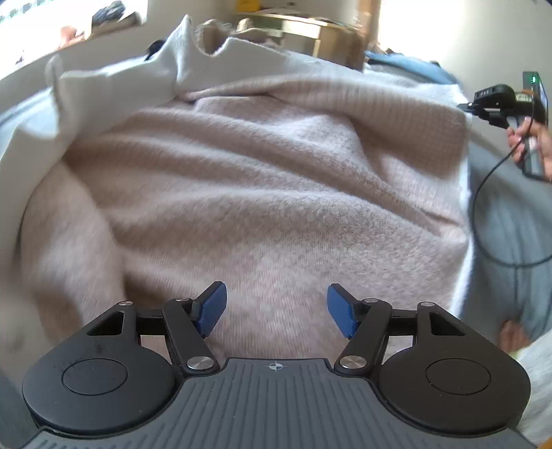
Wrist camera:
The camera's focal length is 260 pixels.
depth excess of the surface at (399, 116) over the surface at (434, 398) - 289 mm
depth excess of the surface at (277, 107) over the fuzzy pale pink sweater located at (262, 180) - 94 mm
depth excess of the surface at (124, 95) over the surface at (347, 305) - 210 mm
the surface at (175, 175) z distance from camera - 260 mm
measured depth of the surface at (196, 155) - 277 mm
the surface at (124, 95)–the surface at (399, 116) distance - 432 mm
